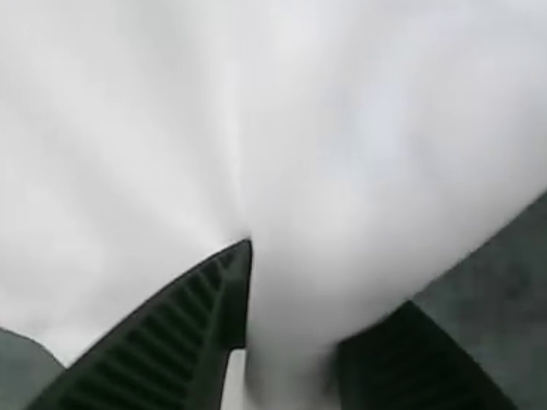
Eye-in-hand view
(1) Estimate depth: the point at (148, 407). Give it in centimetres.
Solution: approximately 9.3 centimetres
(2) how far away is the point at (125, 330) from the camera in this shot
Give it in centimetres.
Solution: approximately 10.5 centimetres
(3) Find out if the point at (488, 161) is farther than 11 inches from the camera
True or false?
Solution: false
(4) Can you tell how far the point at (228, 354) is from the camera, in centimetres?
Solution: approximately 10.9 centimetres
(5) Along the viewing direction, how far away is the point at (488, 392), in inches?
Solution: approximately 3.7 inches
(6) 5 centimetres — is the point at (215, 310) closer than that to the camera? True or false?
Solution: false
